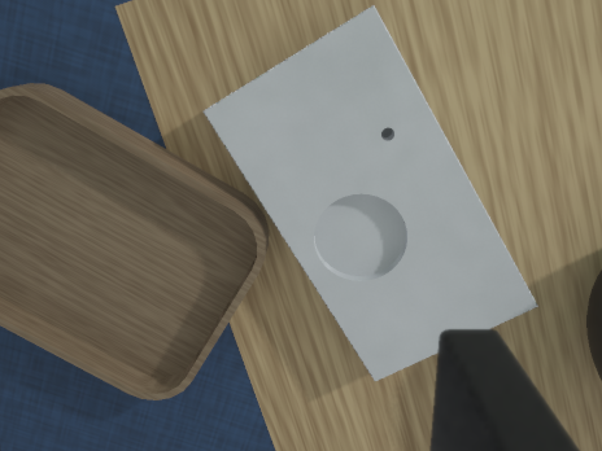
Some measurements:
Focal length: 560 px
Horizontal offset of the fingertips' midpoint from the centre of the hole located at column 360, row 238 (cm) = 5
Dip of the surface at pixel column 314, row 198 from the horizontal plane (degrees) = 0
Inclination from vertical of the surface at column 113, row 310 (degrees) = 90
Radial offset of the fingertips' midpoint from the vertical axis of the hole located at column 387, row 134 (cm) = 4
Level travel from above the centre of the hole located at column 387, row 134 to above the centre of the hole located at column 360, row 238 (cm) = 5
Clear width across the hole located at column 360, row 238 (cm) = 4
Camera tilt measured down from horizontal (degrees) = 70
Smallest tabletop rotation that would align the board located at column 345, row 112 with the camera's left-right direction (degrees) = 59
